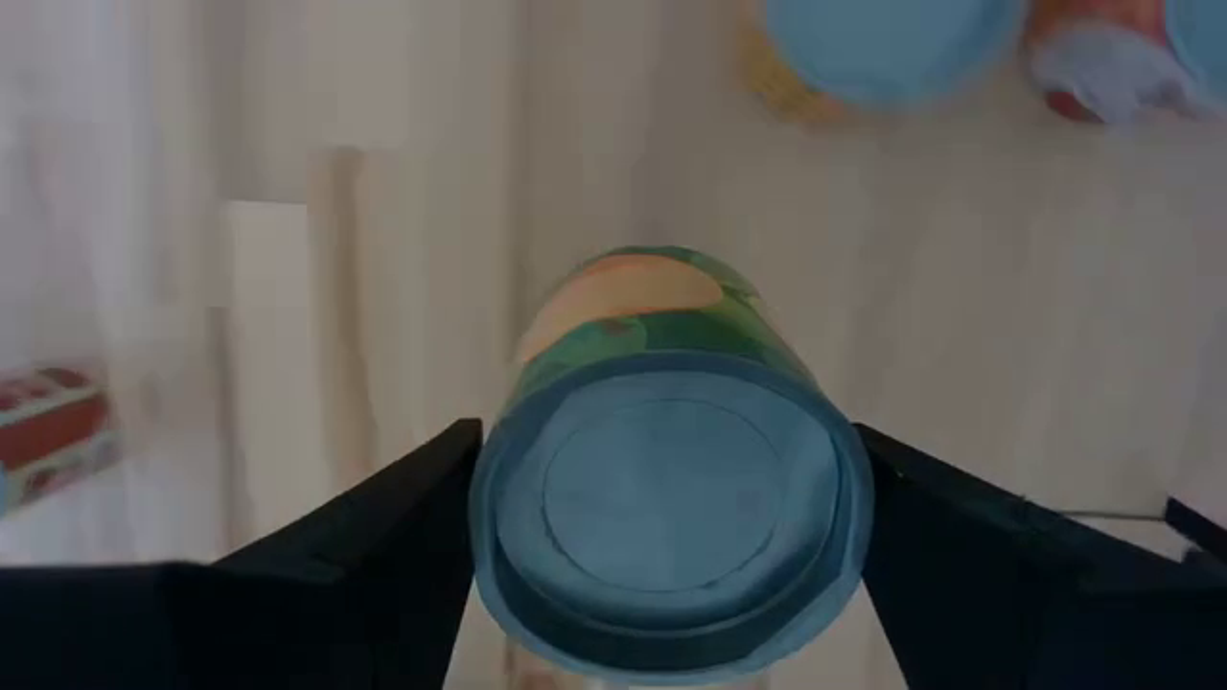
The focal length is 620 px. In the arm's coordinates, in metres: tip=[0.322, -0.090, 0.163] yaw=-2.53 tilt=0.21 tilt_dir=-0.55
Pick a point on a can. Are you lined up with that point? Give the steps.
Can: at (662, 518)
Going straight down, the gripper lands at: (675, 460)
Error right in the picture: about -0.002 m
Error up in the picture: about -0.002 m
Picture right, in the arm's axes = (cos(yaw), sin(yaw)) = (cos(-2.53), sin(-2.53)) = (-0.819, -0.574)
Picture up, in the arm's axes = (-sin(yaw), cos(yaw)) = (0.574, -0.819)
Move = error right * picture right + error up * picture up = -0.002 * (-0.819, -0.574) + (-0.002) * (0.574, -0.819) = (0.000, 0.003) m
New position = tip + move = (0.322, -0.090) + (0.000, 0.003) = (0.322, -0.087) m
Distance to move = sqrt(0.000^2 + 0.003^2) = 0.003 m
Lined up (within 0.02 m)? 0.003 < 0.02, so yes
